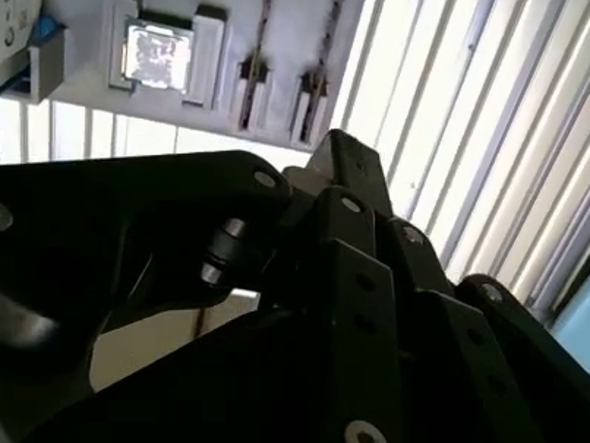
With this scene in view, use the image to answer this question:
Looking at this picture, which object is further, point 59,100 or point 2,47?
point 59,100

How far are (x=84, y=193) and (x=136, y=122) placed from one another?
28.7 cm

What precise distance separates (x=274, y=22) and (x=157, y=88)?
0.079 metres

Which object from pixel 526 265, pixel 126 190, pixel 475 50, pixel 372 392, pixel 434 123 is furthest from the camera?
pixel 526 265

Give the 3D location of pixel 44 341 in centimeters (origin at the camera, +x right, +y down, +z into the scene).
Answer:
(-3.0, 1.4, 7.0)

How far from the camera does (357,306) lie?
0.085 metres

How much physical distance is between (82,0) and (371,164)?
23.9cm

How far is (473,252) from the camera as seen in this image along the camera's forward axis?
41.8cm

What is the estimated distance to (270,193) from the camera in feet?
0.357

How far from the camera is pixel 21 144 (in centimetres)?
37.1

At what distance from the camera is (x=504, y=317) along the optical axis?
0.353 feet

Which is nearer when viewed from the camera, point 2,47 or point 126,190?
point 126,190

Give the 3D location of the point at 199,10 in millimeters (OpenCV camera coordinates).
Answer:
(-52, -116, 314)

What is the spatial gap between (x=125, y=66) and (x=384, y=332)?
28.5 centimetres

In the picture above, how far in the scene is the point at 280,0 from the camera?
1.023 ft

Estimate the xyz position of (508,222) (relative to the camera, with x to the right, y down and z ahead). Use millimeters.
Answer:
(151, 1, 402)

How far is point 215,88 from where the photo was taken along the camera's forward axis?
339 mm

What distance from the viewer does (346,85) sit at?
0.345 meters

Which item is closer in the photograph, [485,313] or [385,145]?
[485,313]

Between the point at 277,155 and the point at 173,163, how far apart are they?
10.62 inches

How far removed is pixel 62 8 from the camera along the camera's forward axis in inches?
12.44

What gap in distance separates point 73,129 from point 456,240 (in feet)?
0.879

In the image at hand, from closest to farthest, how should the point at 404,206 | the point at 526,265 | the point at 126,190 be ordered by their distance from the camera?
the point at 126,190, the point at 404,206, the point at 526,265
